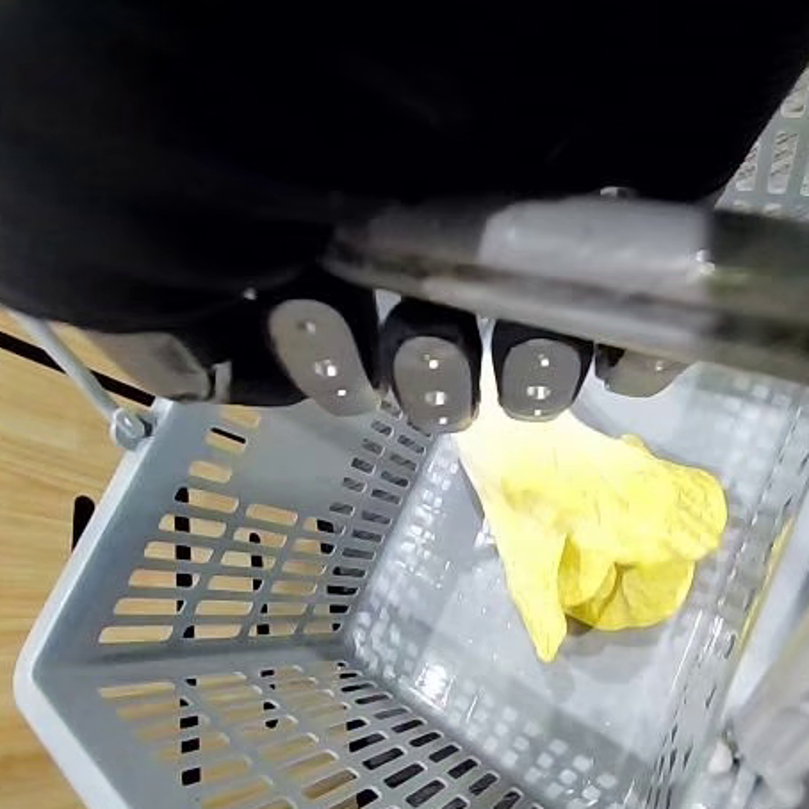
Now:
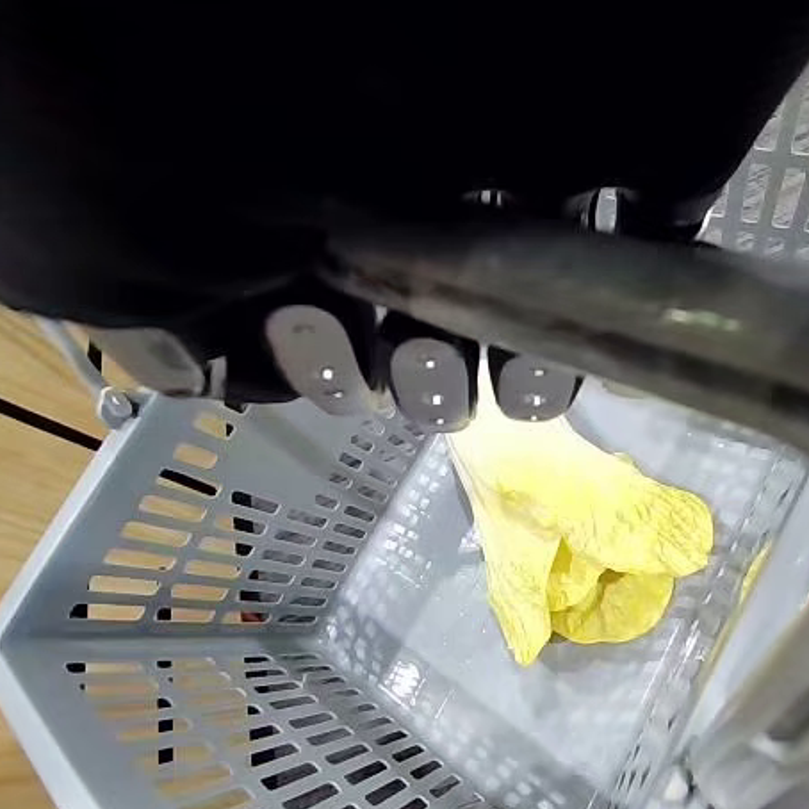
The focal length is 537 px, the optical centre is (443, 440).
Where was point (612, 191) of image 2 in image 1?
on the gripper
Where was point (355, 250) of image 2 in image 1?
on the gripper
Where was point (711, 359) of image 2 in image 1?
on the gripper
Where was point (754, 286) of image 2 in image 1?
on the gripper
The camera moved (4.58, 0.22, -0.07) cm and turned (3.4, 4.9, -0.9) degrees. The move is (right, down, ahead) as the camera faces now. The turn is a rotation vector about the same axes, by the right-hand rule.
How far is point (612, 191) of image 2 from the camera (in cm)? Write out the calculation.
Match in image 1: it moves with the camera, so can't triangulate
Depth: about 5.9 cm
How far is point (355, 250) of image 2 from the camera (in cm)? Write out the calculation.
Match in image 1: it moves with the camera, so can't triangulate
Depth: about 6.4 cm
